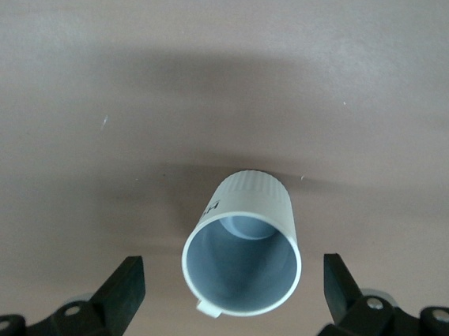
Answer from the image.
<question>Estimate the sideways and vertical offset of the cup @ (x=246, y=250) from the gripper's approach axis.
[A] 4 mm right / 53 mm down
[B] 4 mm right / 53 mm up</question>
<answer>A</answer>
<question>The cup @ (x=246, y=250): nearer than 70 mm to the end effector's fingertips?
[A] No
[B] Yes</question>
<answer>A</answer>
